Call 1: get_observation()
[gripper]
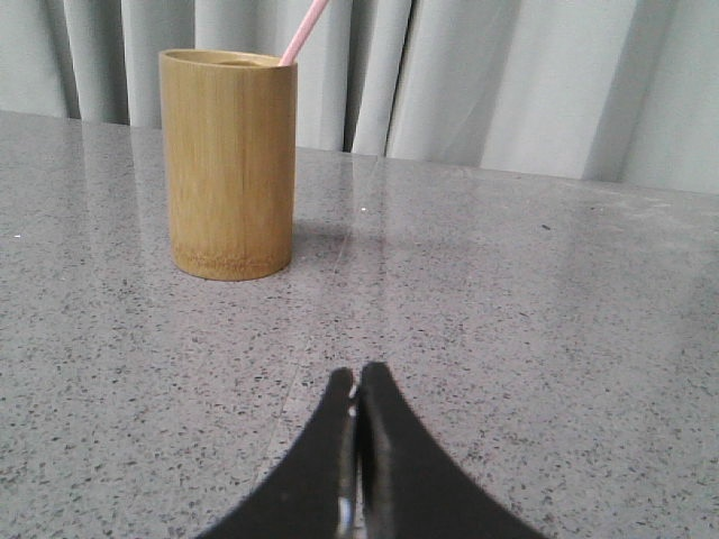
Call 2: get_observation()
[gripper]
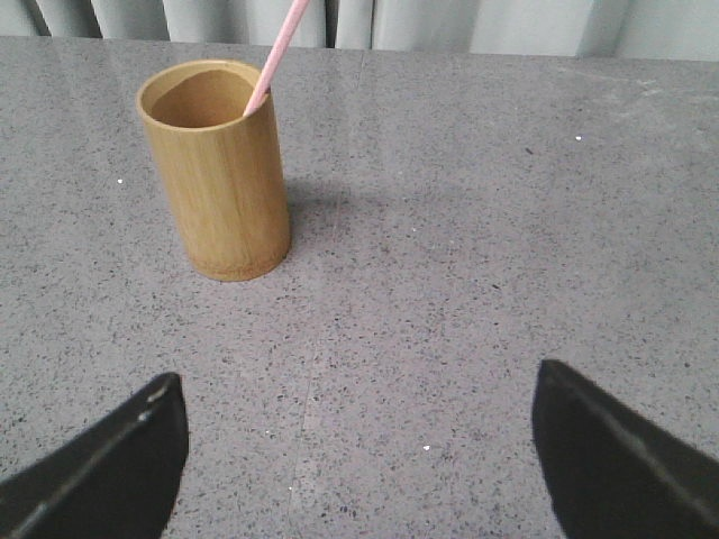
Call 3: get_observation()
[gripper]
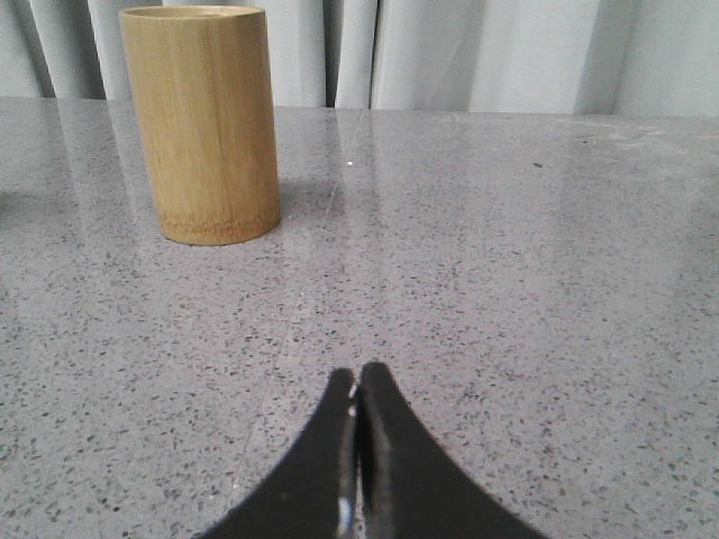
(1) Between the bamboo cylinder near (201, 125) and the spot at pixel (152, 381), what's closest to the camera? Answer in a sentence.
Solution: The spot at pixel (152, 381) is closer.
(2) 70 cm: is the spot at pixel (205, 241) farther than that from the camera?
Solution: No.
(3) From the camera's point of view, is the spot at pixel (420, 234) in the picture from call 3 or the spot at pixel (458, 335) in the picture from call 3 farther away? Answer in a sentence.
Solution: It would be the spot at pixel (420, 234) in the picture from call 3.
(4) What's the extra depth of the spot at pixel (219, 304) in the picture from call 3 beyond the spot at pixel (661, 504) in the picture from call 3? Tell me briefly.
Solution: Something like 9.9 cm.
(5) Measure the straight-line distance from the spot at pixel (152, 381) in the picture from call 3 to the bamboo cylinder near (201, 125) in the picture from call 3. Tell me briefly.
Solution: 13.9 cm
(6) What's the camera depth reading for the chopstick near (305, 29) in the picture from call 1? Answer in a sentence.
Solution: That's 31.1 cm.
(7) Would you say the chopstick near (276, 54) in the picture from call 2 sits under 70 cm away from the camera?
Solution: Yes.
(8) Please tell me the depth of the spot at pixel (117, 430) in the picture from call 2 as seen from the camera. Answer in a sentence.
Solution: The depth is 8.8 cm.
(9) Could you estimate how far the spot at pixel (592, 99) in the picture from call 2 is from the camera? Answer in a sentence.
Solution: It's 56.3 cm away.
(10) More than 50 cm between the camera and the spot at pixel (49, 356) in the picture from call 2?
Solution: No.
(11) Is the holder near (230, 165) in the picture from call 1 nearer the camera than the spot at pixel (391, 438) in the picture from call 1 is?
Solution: No.
